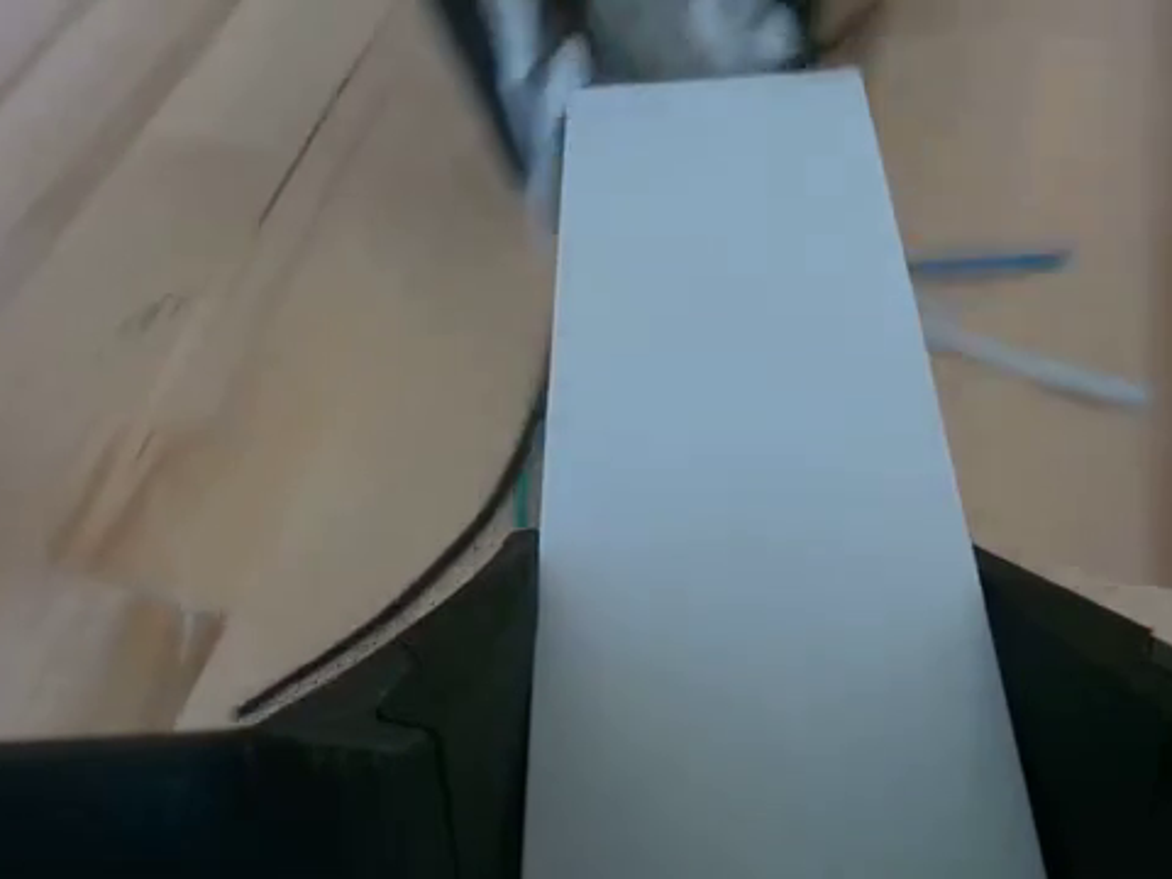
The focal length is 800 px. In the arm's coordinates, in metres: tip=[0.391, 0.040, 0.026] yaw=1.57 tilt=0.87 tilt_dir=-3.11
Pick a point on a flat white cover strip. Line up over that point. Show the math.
Flat white cover strip: pixel (748, 465)
Spot straight below the gripper: (761, 576)
Error right in the picture: about -0.002 m
Error up in the picture: about 0.007 m
Picture right, in the arm's axes = (cos(yaw), sin(yaw)) = (cos(1.57), sin(1.57)) = (0.001, 1.000)
Picture up, in the arm's axes = (-sin(yaw), cos(yaw)) = (-1.000, 0.001)
Move = error right * picture right + error up * picture up = -0.002 * (0.001, 1.000) + 0.007 * (-1.000, 0.001) = (-0.007, -0.002) m
New position = tip + move = (0.391, 0.040) + (-0.007, -0.002) = (0.384, 0.038) m
Length of the move = sqrt((-0.007)^2 + (-0.002)^2) = 0.007 m
Lined up already (within 0.02 m)? 0.007 < 0.02, so yes
